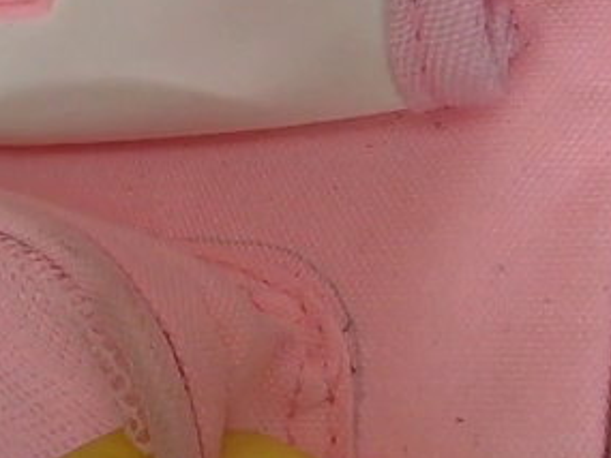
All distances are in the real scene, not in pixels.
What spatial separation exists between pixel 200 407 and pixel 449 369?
3.8 cm

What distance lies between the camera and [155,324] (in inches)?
3.19

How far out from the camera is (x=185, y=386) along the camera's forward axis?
8.0 cm

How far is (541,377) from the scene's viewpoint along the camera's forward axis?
105 millimetres

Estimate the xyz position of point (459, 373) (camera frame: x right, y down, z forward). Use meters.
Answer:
(0.018, 0.017, 0.108)

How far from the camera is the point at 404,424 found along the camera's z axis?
0.109m

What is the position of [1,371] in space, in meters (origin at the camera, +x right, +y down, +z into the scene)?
(-0.031, 0.015, 0.084)

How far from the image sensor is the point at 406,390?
10.9cm

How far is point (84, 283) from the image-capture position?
0.080 meters

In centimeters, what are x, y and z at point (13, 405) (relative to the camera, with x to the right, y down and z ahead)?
(-3.0, 1.8, 8.4)

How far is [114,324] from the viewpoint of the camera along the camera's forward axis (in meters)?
0.079

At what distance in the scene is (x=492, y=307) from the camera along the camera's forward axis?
108 millimetres

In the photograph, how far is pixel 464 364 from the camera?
0.354 ft
